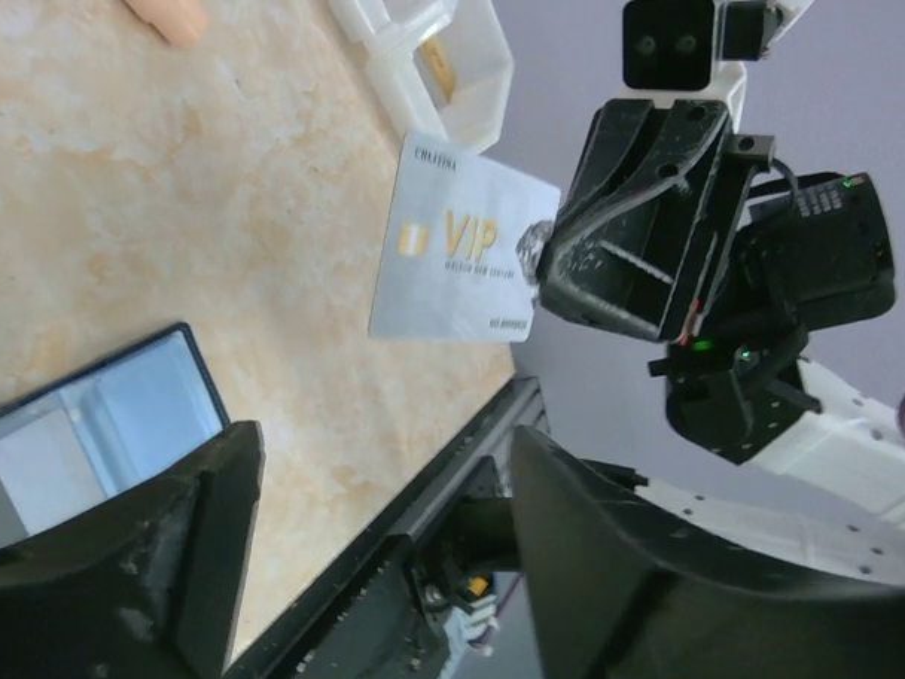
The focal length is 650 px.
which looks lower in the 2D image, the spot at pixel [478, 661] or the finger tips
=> The spot at pixel [478, 661] is lower in the 2D image.
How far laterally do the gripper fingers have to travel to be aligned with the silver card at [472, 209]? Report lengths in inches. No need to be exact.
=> Close to 1in to the right.
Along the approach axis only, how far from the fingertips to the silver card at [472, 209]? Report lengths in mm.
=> The silver card at [472, 209] is 71mm ahead.
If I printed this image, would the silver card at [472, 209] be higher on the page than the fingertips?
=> Yes.
